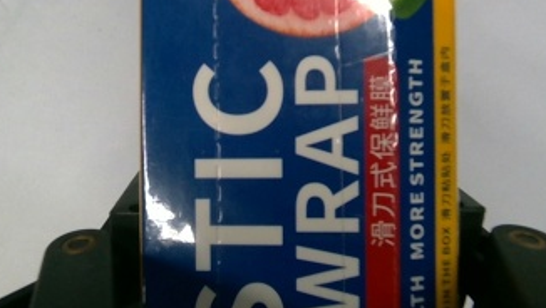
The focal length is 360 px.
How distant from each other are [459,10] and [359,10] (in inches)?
6.34

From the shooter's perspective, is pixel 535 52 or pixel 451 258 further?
pixel 535 52

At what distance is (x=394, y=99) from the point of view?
0.175 feet

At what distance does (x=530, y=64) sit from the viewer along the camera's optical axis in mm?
186

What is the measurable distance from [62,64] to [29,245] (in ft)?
0.284

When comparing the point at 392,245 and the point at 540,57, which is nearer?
the point at 392,245

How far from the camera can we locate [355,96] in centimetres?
5.3

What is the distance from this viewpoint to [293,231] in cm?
5.3

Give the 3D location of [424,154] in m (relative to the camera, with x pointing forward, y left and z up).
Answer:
(0.054, -0.022, 0.000)

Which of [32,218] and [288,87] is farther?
[32,218]

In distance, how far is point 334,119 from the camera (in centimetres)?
5.3

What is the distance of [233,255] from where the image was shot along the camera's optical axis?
0.053 meters

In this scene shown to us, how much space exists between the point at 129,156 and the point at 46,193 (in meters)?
0.043

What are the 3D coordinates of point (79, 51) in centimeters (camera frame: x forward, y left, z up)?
(16.6, 9.2, 4.9)

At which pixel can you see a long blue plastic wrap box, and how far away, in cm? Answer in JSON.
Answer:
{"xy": [288, 154], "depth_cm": 5.3}

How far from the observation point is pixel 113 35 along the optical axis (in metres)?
0.168

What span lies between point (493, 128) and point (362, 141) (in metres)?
0.161

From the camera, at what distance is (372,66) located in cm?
5.3
